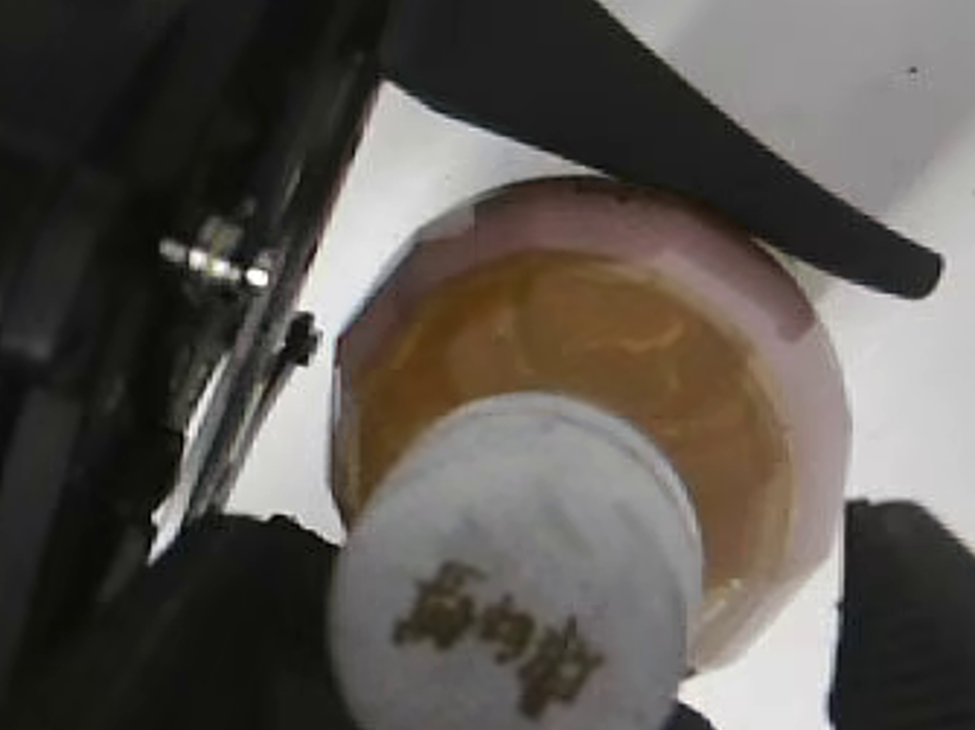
**relative position of the cap @ (516, 597) wrt fingertips in gripper coords**
Left 0.003 m, up 0.012 m, back 0.014 m.

